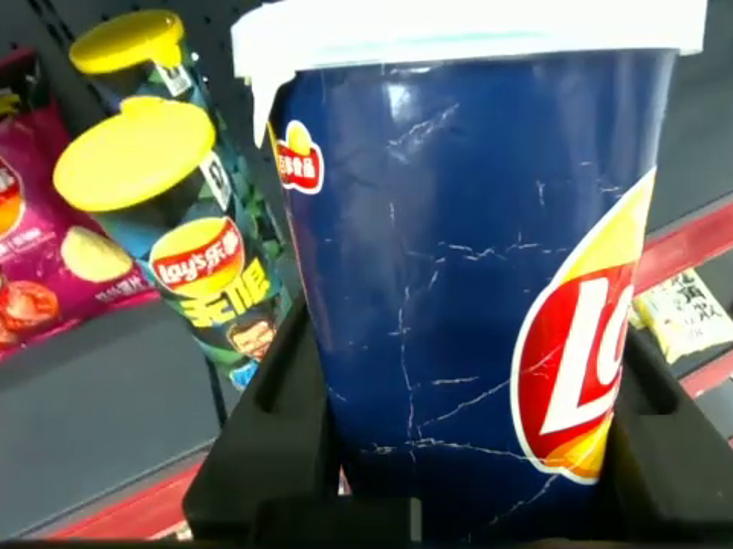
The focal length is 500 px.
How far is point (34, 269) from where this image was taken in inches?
16.22

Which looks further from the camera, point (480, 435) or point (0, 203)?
point (0, 203)

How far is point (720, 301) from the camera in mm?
753

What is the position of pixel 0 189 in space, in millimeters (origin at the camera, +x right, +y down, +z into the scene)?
(-275, -64, 401)

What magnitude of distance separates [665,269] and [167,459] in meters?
0.403

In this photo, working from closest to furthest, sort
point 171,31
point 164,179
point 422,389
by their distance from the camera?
1. point 422,389
2. point 164,179
3. point 171,31

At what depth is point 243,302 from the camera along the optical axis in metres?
0.262

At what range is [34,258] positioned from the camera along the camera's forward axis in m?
0.410

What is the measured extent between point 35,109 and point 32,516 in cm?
30.4

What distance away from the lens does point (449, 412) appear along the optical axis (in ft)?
0.199

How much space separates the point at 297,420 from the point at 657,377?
5.3 centimetres

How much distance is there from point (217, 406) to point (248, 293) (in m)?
0.145

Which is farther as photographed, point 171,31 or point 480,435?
point 171,31

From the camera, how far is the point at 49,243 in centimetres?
41.2

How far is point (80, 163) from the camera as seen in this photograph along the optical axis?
0.221m

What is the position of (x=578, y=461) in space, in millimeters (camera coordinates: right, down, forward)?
(28, 25, 64)

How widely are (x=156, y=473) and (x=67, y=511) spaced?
2.34 inches

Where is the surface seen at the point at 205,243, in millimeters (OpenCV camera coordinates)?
(-71, -14, 229)

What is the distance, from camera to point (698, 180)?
403 millimetres

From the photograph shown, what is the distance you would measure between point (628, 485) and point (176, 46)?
0.346 metres

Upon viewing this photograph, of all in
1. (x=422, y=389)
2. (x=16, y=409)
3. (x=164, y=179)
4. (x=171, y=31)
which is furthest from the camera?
(x=16, y=409)

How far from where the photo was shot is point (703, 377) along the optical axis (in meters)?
0.718

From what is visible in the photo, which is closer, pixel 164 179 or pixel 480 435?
pixel 480 435
